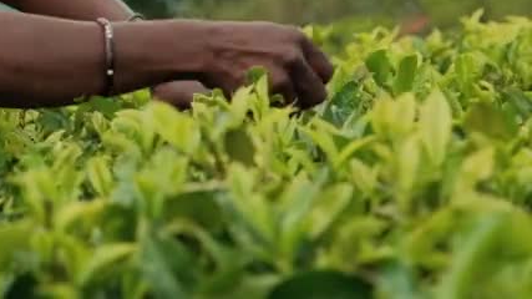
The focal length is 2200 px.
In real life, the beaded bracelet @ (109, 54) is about 0.07 m long.
